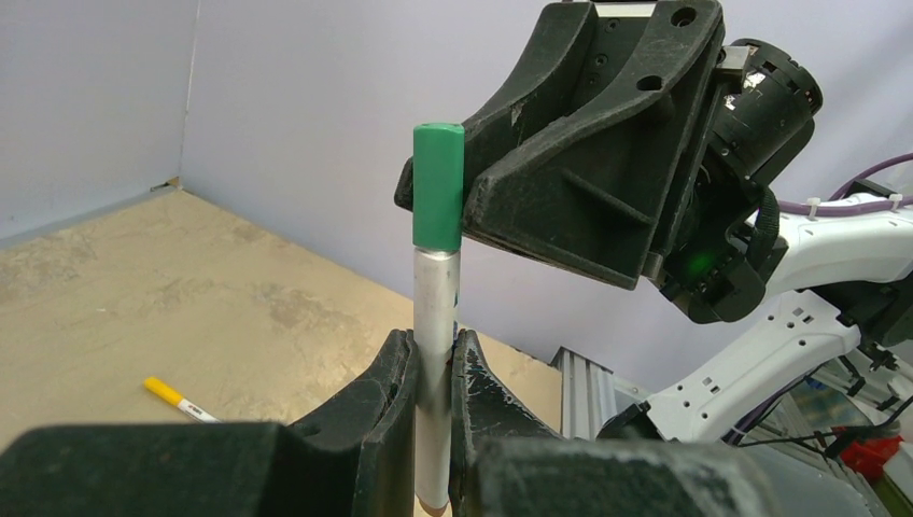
How wide is the green pen cap, so I know how far to open the claw?
=> About 1.2 cm.
How far is it from the green pen cap at (x=439, y=185) over to the white pen at (x=437, y=311)?
=> About 3.3 cm.
Sanity check: how long is the green pen cap really?
=> About 3.1 cm.
